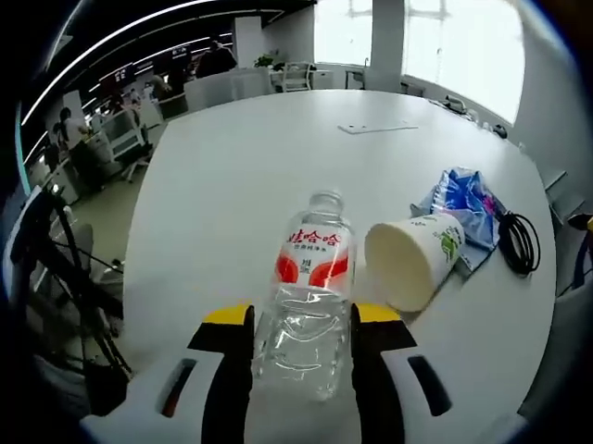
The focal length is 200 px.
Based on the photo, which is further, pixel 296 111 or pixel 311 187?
pixel 296 111

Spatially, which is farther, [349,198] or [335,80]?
[335,80]

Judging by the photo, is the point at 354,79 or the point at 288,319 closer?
the point at 288,319

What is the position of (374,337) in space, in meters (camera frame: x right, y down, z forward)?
(0.032, 0.051, 0.071)

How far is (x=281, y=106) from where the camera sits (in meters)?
0.562

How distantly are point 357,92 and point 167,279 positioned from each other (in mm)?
1074

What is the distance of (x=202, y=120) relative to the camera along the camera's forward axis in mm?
523

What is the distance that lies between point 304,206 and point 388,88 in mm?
1696

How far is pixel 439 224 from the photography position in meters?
0.128

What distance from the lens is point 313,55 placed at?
327.5 cm

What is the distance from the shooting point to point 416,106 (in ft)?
2.487

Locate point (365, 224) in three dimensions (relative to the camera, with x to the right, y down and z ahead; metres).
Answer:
(0.070, 0.004, 0.209)

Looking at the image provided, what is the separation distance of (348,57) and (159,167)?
397.5 cm

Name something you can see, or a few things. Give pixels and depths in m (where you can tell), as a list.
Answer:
- crumpled blue plastic bag (463, 205)
- white paper cup (414, 260): 0.111 m
- clear plastic water bottle (307, 301)
- flat white sheet (375, 128): 0.432 m
- white round table (232, 185): 0.261 m
- coiled black cable (517, 244)

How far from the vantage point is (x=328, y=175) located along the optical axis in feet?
0.900

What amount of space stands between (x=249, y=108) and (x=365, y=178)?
0.513 m

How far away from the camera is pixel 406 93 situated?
1706 mm

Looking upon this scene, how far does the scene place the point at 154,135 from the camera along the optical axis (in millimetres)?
2353
